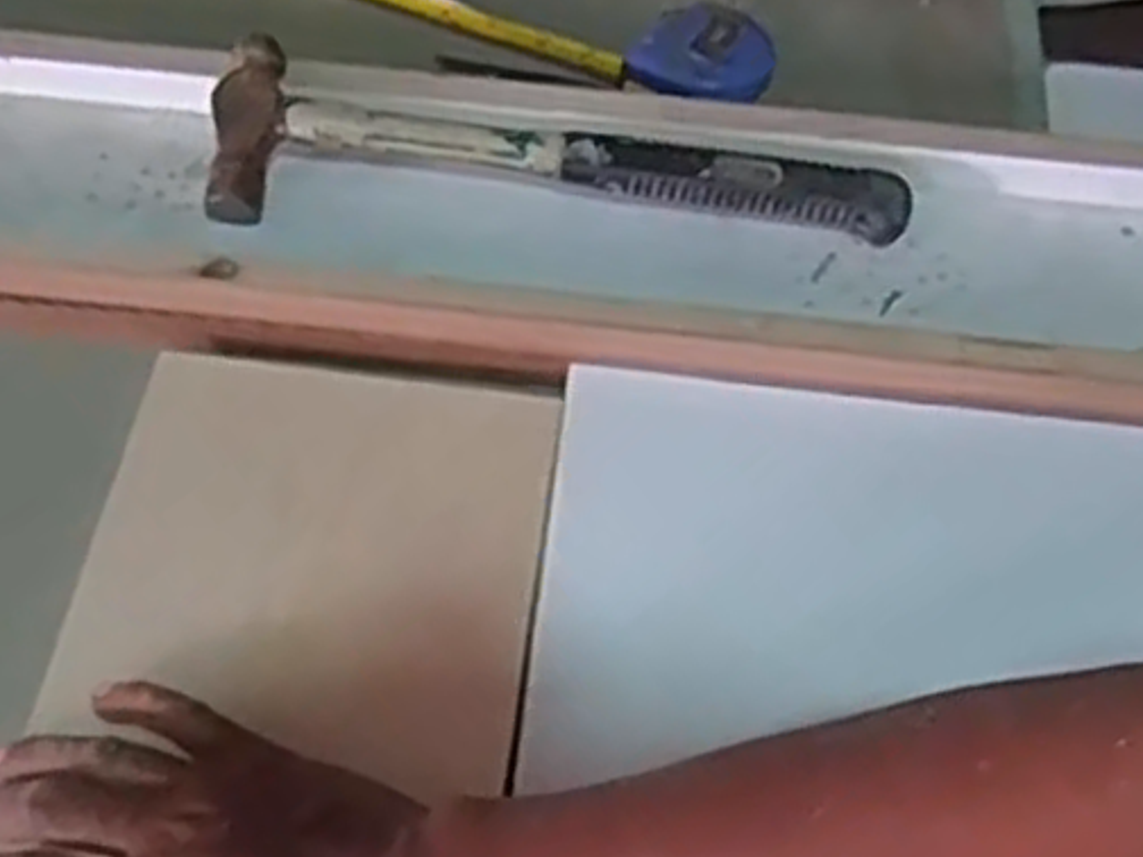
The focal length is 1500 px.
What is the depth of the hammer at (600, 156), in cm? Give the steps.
Opposite edges: (207, 169), (910, 191)
Physical size parallel to the image plane ≈ 31.7 cm
Apparent size = √((910 - 207)² + (191 - 169)²) = 703 px
Depth = focal length · physical size / apparent size = 1500 · 31.7 / 703 = 67.6 cm
